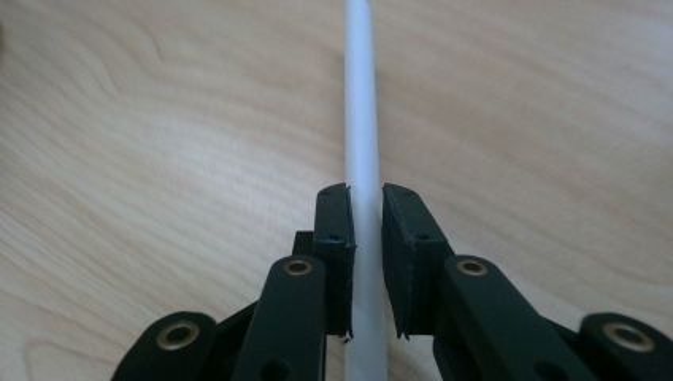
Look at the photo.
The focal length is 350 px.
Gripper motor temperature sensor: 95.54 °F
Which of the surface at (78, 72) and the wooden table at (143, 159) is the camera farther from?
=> surface at (78, 72)
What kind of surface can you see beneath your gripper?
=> A light wood-grain surface
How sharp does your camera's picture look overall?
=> Slightly soft and a bit grainy
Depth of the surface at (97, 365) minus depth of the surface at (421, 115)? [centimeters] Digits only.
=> -3.6
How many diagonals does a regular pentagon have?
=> A regular pentagon has five diagonals.
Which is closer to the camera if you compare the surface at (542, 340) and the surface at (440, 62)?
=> surface at (542, 340)
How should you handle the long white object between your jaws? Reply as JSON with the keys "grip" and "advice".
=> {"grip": "gentle", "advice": "Keep it centred between both jaws and close slowly so it doesn't bend or slip."}
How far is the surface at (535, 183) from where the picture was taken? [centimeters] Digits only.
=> 13.4
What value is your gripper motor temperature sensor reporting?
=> 95.54 °F
